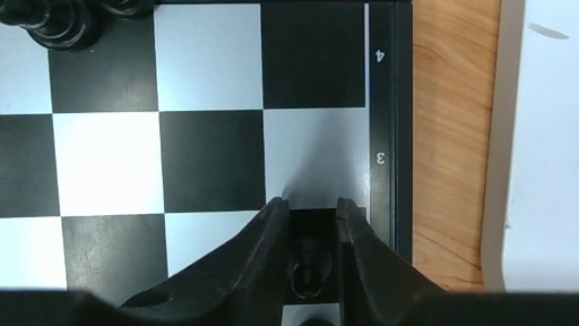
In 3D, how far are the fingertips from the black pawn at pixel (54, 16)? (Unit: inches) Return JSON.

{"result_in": 3.5}

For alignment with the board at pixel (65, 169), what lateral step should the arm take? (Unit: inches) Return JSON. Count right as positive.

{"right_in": -3.0}

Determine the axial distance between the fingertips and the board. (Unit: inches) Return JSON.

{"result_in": 0.3}

